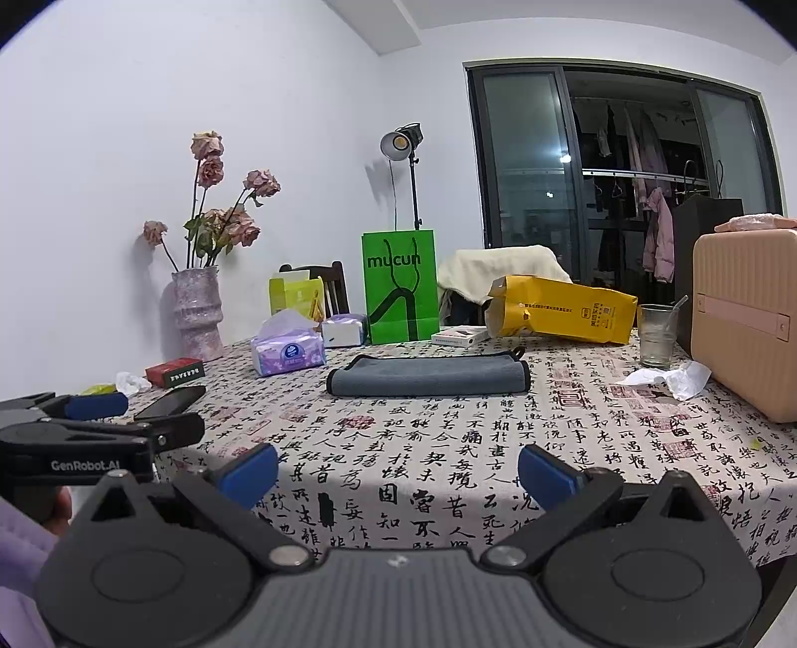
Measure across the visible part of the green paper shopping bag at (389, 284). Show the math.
Real size ≈ 17.5 cm
Edges: (364, 286), (435, 281)
Apparent size = sqrt((435 - 364)^2 + (286 - 281)^2) = 71 px
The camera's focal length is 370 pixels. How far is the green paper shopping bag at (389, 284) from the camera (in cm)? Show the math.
Depth = focal length * real size / apparent size = 370 * 17.5 / 71 = 91.2 cm
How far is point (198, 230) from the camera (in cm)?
72.5
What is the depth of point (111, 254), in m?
0.664
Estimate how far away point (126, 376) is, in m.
0.608
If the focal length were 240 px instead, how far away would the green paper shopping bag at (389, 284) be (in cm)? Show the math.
Depth = focal length * real size / apparent size = 240 * 17.5 / 71 = 59.2 cm
